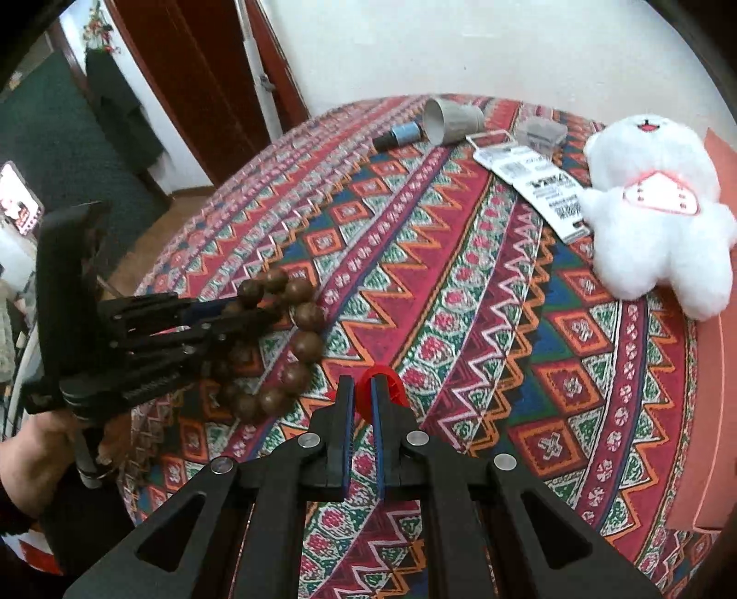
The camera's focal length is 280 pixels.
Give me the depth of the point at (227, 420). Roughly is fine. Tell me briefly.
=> Measured from the camera, the point at (227, 420) is 17cm away.
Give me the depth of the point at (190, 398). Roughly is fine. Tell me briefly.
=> Measured from the camera, the point at (190, 398) is 19cm away.
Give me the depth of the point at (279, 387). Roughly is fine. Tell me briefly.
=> Measured from the camera, the point at (279, 387) is 17cm away.
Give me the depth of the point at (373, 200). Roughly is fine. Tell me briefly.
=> Measured from the camera, the point at (373, 200) is 25cm away.
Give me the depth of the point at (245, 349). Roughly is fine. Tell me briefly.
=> Measured from the camera, the point at (245, 349) is 20cm away.
